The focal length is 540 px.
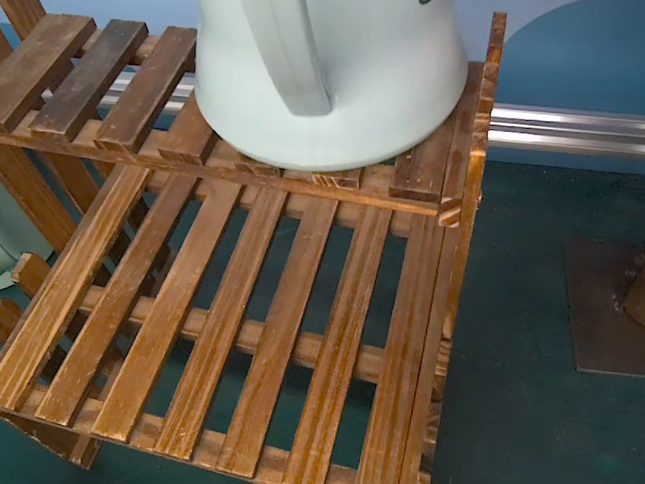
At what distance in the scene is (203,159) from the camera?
290 mm

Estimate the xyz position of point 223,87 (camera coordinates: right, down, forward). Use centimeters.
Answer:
(-4.6, -6.6, 26.0)

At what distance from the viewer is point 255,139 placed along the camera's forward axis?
259 millimetres

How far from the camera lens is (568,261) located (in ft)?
1.77

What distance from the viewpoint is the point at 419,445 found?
30.9cm

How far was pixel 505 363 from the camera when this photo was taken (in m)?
0.49

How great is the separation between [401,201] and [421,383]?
0.396 feet

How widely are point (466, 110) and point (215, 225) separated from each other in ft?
0.71

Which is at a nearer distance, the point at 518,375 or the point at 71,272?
the point at 71,272

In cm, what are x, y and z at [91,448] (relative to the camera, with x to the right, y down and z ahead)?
(-20.3, 17.0, 46.6)

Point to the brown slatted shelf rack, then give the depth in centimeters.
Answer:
(231, 300), 38.1 centimeters

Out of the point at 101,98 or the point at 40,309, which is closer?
the point at 101,98

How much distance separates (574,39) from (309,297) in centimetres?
35.4

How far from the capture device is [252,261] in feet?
1.30

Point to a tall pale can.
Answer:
(312,2)

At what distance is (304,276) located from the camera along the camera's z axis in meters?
0.39

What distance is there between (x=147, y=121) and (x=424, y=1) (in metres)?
0.16

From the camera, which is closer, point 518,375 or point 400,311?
point 400,311

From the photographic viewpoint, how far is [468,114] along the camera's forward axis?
0.28 metres
